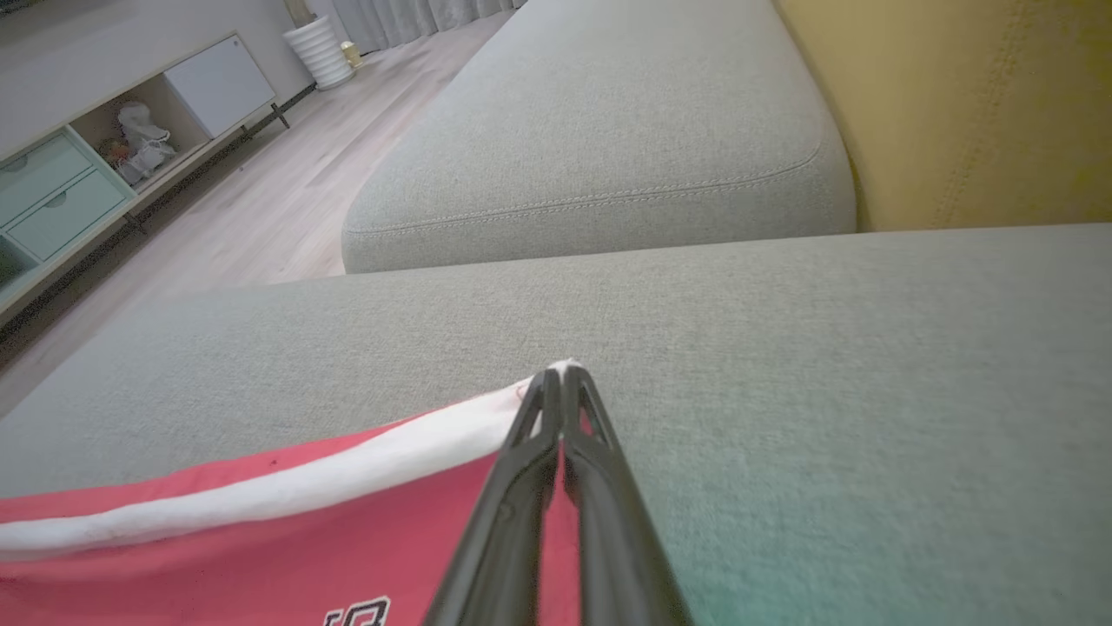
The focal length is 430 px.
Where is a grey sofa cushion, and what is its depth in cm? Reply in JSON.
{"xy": [608, 130], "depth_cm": 42.0}
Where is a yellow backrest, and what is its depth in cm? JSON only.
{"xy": [982, 104], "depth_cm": 25.2}
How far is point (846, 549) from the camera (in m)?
0.13
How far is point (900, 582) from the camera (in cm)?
11.7
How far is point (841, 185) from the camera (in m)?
0.36
